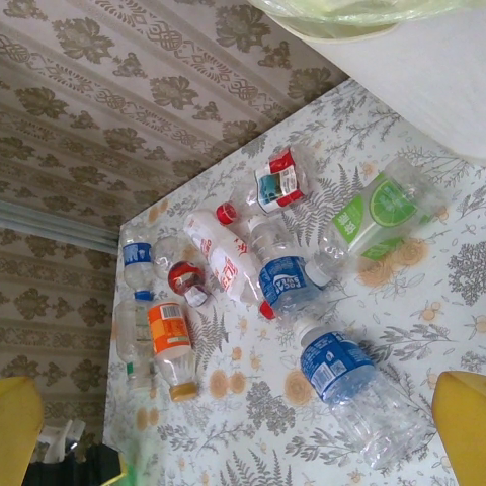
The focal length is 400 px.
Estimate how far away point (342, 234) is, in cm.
41.9
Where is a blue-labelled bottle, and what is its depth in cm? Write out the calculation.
Position in the image: (379, 422)
Edges: (331, 410), (375, 368)
Apparent size = √((375 − 331)² + (410 − 368)²) = 61 px
True size ≈ 6.0 cm
Distance = focal length × true size / apparent size = 400 × 6.0 / 61 = 39.3 cm
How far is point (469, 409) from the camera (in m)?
0.081
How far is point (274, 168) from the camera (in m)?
0.559
